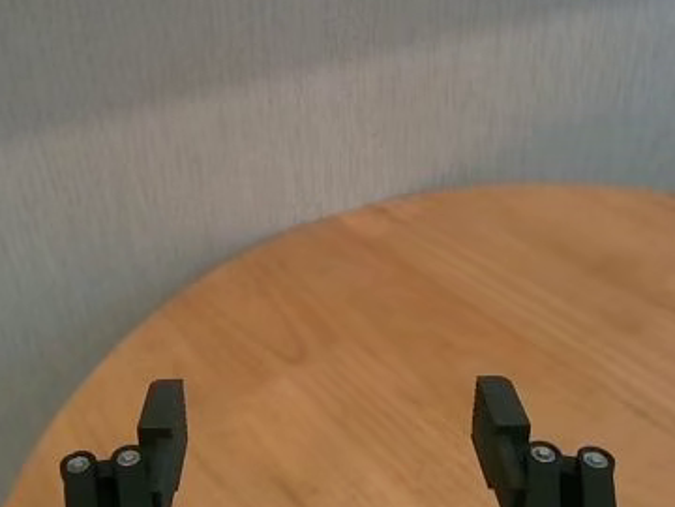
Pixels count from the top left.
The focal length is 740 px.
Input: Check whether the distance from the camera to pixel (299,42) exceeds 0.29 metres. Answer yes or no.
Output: Yes.
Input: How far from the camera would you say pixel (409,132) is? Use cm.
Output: Around 54.5 centimetres.
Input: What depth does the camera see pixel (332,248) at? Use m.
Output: That's 0.522 metres.
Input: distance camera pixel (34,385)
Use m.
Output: 0.524 metres.
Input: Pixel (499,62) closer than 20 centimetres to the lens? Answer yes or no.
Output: No.
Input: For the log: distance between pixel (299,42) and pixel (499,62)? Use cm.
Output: Roughly 16.4 centimetres.
